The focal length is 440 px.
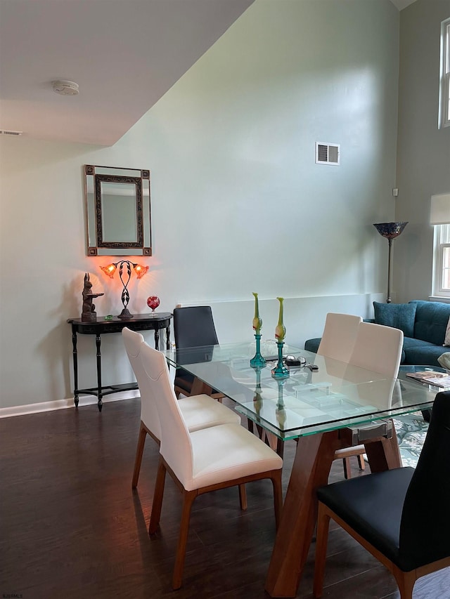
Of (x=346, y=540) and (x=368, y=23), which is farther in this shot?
(x=368, y=23)

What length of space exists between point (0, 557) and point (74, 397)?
2258mm

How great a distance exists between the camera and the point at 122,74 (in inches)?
99.0

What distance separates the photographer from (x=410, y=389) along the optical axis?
216cm

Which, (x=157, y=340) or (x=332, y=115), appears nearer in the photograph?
(x=157, y=340)

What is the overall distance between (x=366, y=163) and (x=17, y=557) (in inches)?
217

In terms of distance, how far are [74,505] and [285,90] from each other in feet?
15.5

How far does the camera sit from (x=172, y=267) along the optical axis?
458cm

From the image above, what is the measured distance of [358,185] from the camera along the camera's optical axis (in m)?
5.64

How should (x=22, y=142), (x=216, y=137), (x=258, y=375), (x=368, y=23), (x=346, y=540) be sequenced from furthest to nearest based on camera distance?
(x=368, y=23)
(x=216, y=137)
(x=22, y=142)
(x=258, y=375)
(x=346, y=540)

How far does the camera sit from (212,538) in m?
2.13

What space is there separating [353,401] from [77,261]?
121 inches

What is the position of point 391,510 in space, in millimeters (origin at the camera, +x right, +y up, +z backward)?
(593, -755, -1554)

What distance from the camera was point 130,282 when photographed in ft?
14.4

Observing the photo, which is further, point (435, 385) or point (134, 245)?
point (134, 245)

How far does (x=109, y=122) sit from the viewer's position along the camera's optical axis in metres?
3.40

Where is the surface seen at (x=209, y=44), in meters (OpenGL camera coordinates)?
(-0.08, 1.31, -2.23)

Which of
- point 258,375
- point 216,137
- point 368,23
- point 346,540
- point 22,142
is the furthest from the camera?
point 368,23

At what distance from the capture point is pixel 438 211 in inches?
207

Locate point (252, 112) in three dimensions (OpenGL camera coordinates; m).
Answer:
(0.30, 2.11, -4.90)

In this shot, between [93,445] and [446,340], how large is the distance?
362cm

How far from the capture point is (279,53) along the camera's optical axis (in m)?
5.03

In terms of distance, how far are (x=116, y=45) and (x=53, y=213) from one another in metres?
2.20
